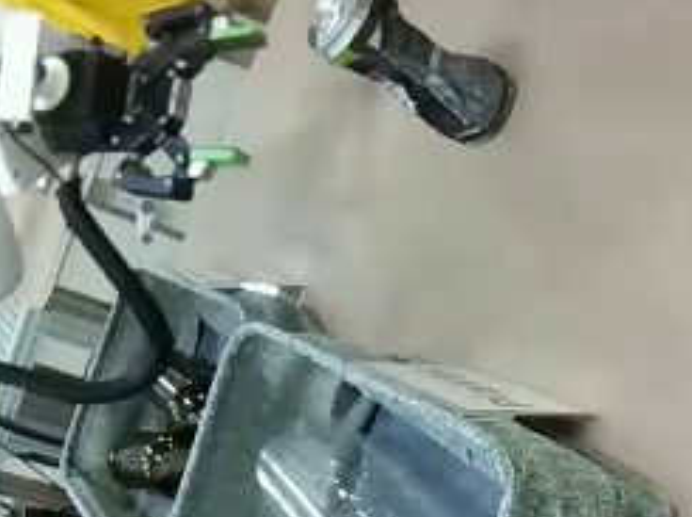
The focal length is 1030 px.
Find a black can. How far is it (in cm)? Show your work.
Pixel: (408, 63)
Opposite edges: (321, 1), (503, 119)
Size in the image = √((503 − 321)² + (119 − 1)²) = 217 px
Physical size ≈ 13.9 cm
Distance = focal length × physical size ÷ size in the image = 1030 × 13.9 ÷ 217 = 66.0 cm
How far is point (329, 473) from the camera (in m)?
0.65
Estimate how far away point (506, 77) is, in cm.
64.3
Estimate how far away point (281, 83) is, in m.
0.98
